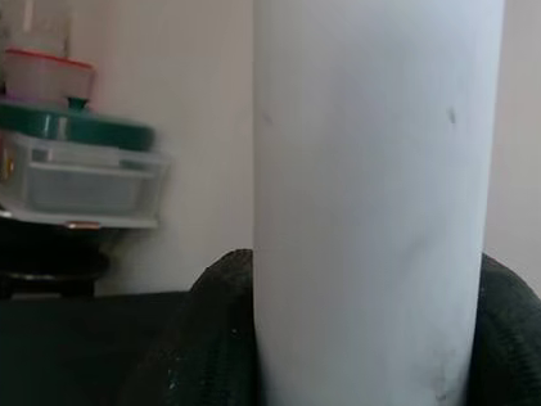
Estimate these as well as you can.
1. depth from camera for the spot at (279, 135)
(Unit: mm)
That's 62 mm.
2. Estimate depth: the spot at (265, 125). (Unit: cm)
6.4 cm or so.
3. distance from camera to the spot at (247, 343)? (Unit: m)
0.068 m or so.
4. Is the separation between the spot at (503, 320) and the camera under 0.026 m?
No
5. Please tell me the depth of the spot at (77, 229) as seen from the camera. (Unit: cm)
It's about 90.8 cm away.
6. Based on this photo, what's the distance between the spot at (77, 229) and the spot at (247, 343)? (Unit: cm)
Roughly 89.8 cm.
